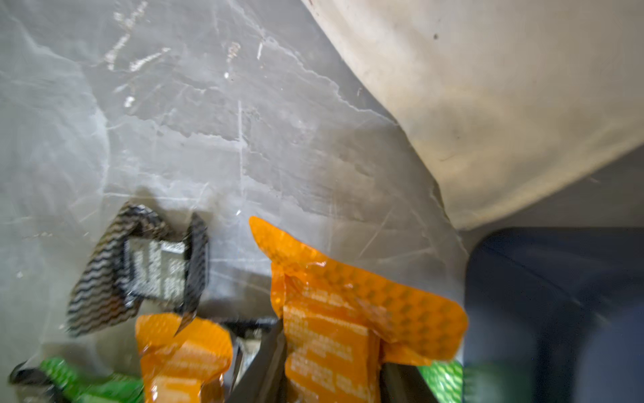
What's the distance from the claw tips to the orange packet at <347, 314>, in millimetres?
38 millimetres.
